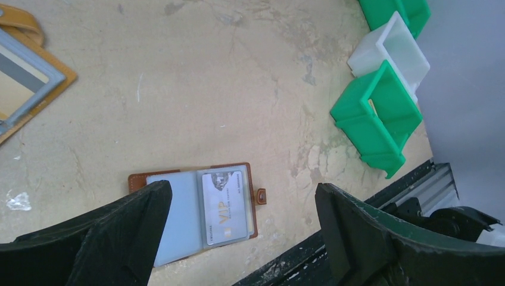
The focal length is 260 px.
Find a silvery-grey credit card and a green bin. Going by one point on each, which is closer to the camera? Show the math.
Silvery-grey credit card: pixel (223, 192), depth ≈ 33.0 cm
Green bin: pixel (367, 104), depth ≈ 40.2 cm
Compare the depths: 33.0 < 40.2
Closer to the camera: silvery-grey credit card
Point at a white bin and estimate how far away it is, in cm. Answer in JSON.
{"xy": [412, 67], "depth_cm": 54.6}
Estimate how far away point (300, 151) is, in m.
0.424
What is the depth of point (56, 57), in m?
0.267
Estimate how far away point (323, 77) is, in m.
0.477
